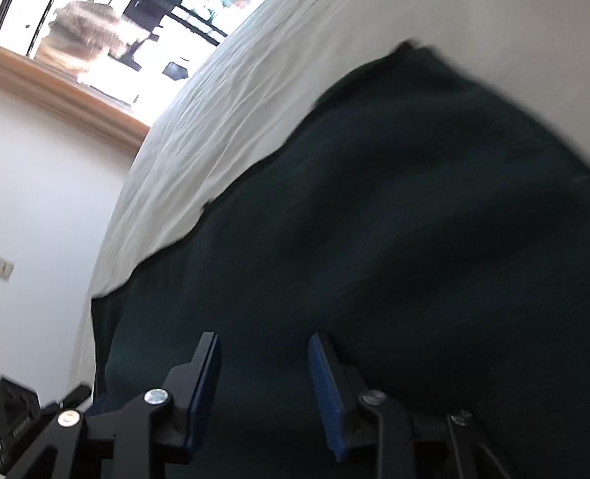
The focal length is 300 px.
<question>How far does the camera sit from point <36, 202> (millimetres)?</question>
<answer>1228 millimetres, roughly.</answer>
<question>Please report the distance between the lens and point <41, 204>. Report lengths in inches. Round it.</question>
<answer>The depth is 49 inches.</answer>
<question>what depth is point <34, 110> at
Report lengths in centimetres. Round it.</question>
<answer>Looks like 147 centimetres.</answer>
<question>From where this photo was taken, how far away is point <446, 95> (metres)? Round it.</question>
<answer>That's 0.14 metres.</answer>
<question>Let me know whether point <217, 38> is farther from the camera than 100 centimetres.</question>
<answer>Yes</answer>
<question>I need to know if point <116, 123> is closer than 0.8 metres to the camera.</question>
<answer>No</answer>
